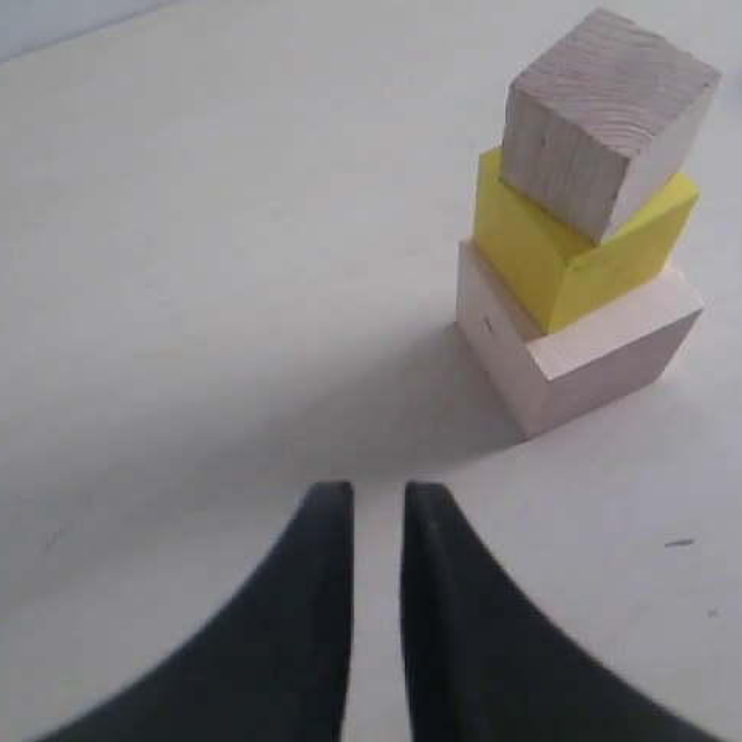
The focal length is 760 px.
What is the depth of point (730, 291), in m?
0.42
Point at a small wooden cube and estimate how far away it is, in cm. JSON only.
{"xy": [608, 108], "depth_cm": 24.5}
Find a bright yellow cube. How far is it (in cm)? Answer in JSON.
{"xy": [563, 277], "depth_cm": 28.8}
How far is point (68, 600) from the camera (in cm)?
37.1
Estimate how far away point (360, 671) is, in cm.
34.7
